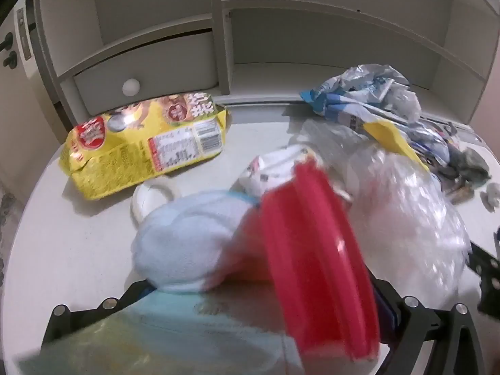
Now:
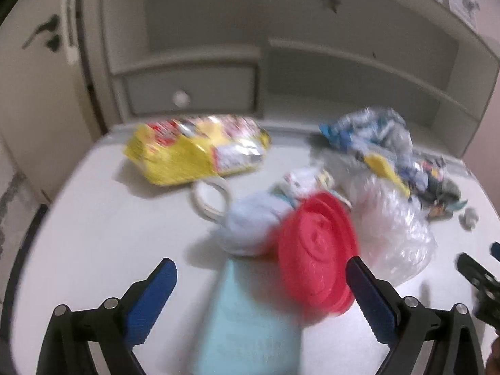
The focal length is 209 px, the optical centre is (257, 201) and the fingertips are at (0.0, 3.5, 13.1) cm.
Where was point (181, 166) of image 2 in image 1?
[113, 171]
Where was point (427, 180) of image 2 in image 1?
[448, 152]
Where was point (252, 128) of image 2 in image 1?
[203, 104]
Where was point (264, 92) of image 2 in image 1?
[226, 62]
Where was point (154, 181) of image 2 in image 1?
[85, 196]
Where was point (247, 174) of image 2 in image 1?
[202, 166]
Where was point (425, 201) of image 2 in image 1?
[445, 181]
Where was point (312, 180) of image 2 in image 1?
[290, 166]
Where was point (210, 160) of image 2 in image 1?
[148, 156]
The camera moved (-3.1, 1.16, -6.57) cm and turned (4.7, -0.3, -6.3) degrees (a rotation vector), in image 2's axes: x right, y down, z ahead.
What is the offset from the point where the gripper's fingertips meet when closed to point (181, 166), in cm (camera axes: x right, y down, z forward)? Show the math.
Same point in image 1: (113, 171)
Lens distortion: too large to triangulate
Depth by eye: about 20.5 cm
Right of the camera: about -8.0 cm
Down from the camera: about -3.6 cm
From the fingertips = (right, down, depth) - fingertips = (-8.0, -3.6, 20.5) - (0.0, 3.5, 13.1) = (-8.0, -7.1, 7.4) cm
Would closing now pinch that exact spot? no
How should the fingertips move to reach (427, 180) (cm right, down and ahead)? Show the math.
Same point in image 1: (448, 152)
Lens distortion: too large to triangulate
Depth by eye: about 19.7 cm
Right of the camera: about 21.3 cm
Down from the camera: about -2.7 cm
From the fingertips = (right, down, depth) - fingertips = (21.3, -2.7, 19.7) - (0.0, 3.5, 13.1) = (21.3, -6.2, 6.6) cm
Would closing now pinch that exact spot? no
